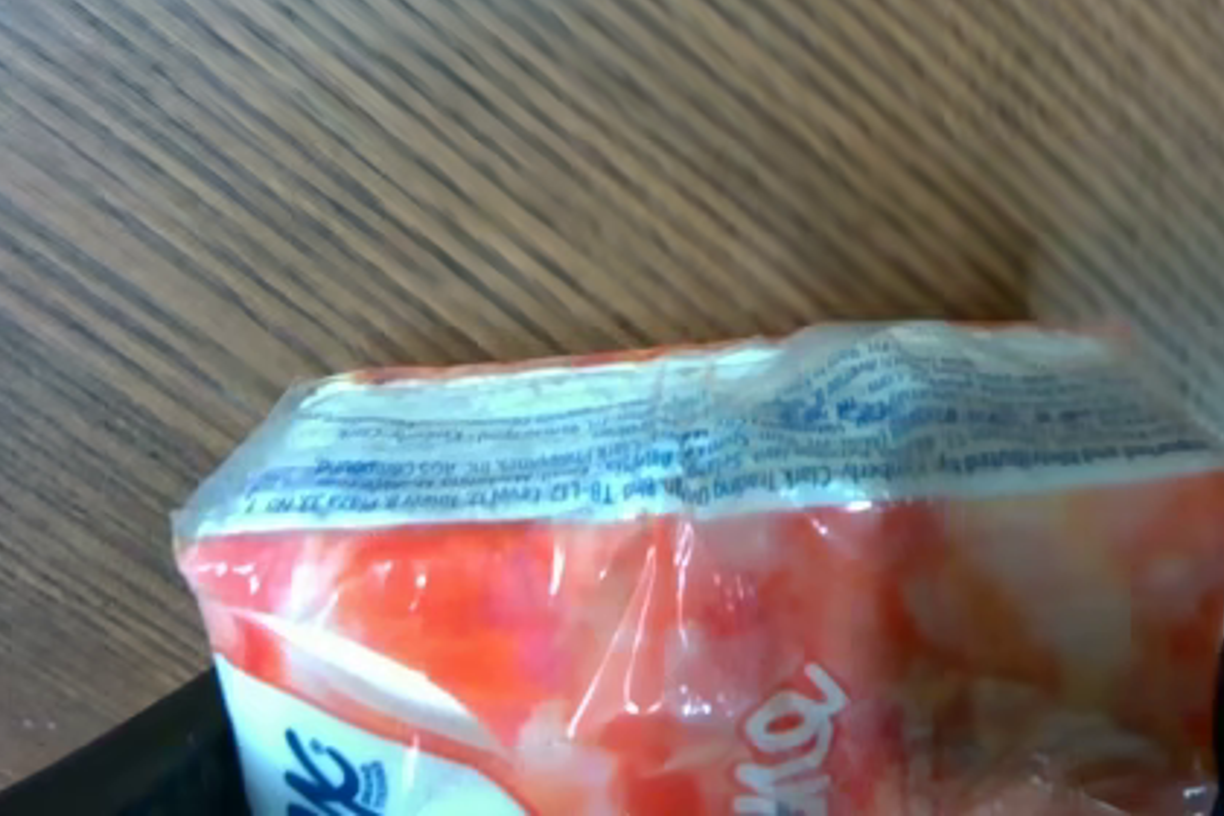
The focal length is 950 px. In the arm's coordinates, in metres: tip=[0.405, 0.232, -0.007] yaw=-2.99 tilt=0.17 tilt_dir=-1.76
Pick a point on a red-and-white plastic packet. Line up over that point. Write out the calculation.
Red-and-white plastic packet: pixel (805, 572)
Where the gripper would land: (744, 610)
Gap right in the picture: about 0.002 m
Gap up in the picture: about 0.025 m
Picture right, in the arm's axes = (cos(yaw), sin(yaw)) = (cos(-2.99), sin(-2.99)) = (-0.989, -0.151)
Picture up, in the arm's axes = (-sin(yaw), cos(yaw)) = (0.151, -0.989)
Move = gap right * picture right + gap up * picture up = 0.002 * (-0.989, -0.151) + 0.025 * (0.151, -0.989) = (0.002, -0.025) m
Goal = tip + move = (0.405, 0.232) + (0.002, -0.025) = (0.407, 0.207) m
Length of the move = sqrt(0.002^2 + (-0.025)^2) = 0.025 m
Already lined up (within 0.02 m)? 0.025 >= 0.02, so no
